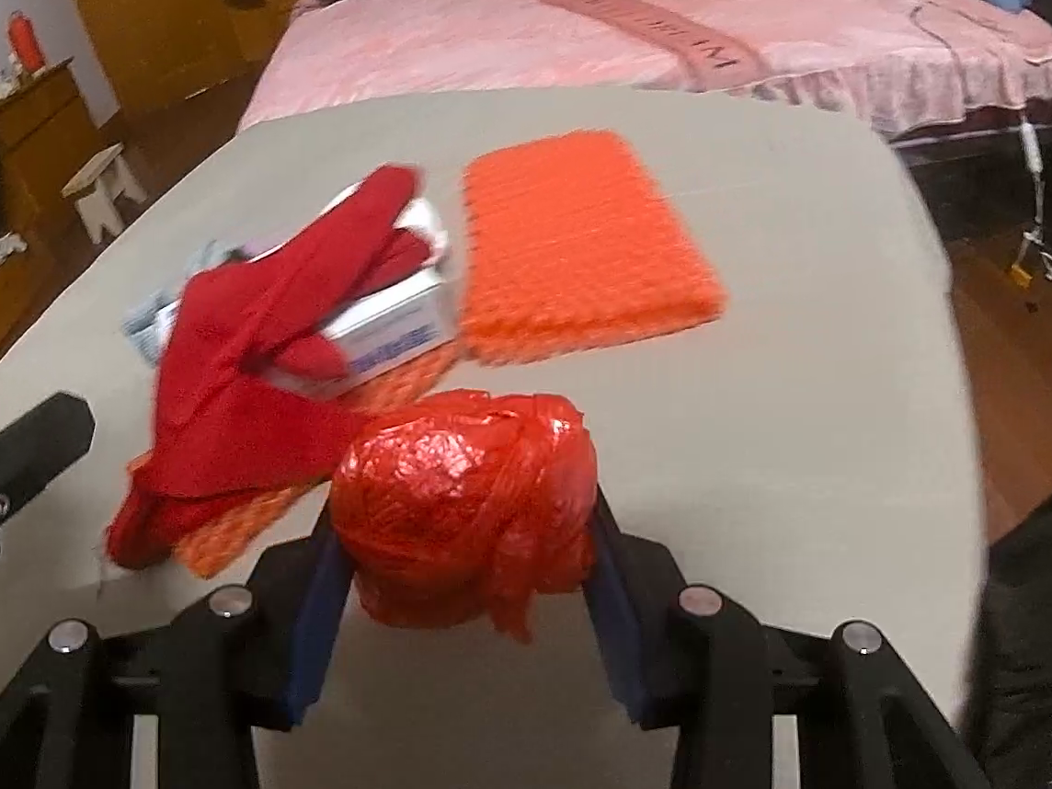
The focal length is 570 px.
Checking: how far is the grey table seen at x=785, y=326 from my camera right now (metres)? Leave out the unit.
0.196
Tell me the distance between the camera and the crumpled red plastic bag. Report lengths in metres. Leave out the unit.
0.096
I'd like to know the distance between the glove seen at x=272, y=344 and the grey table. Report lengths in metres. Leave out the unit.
0.187
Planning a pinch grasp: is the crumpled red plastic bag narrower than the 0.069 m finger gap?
Yes.
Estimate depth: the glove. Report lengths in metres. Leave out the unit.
0.164
